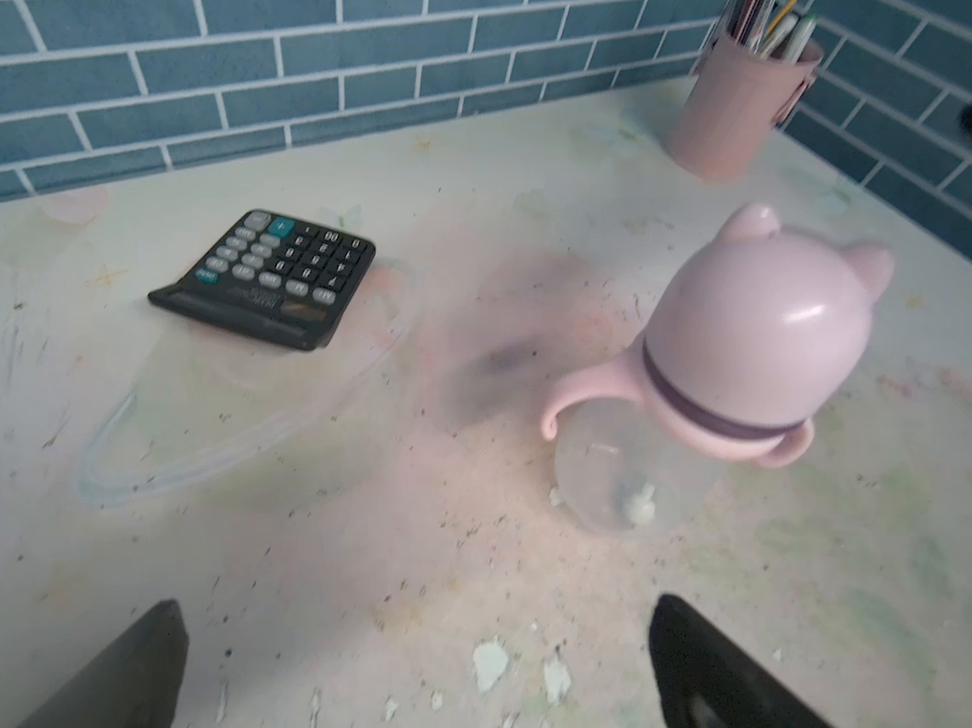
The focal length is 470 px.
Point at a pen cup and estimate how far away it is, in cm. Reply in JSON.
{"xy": [749, 89], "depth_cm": 45.9}
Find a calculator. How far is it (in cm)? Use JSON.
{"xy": [274, 282], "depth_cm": 35.2}
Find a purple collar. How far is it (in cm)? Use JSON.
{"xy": [725, 426], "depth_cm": 18.7}
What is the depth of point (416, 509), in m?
0.287
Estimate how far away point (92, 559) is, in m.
0.255
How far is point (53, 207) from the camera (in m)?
0.407
